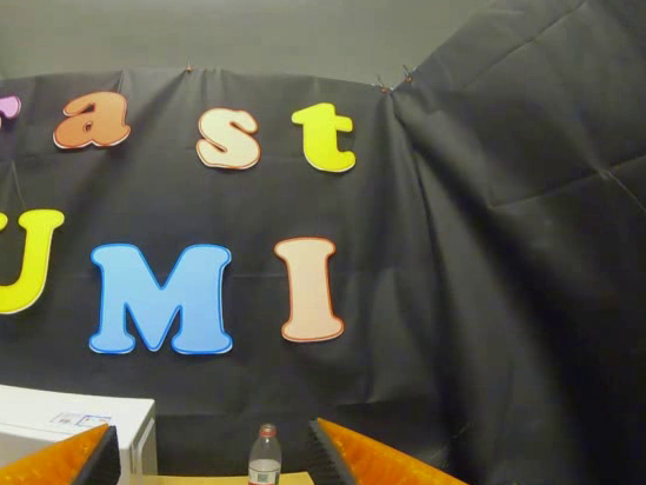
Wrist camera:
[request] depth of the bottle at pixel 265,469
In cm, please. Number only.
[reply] 57.1
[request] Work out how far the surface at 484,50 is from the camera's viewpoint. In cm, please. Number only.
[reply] 81.5
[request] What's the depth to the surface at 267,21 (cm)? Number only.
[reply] 196.4
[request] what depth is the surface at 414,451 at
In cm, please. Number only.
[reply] 86.6
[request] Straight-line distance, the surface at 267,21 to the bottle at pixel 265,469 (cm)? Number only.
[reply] 245.9
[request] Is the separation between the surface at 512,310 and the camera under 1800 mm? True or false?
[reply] true
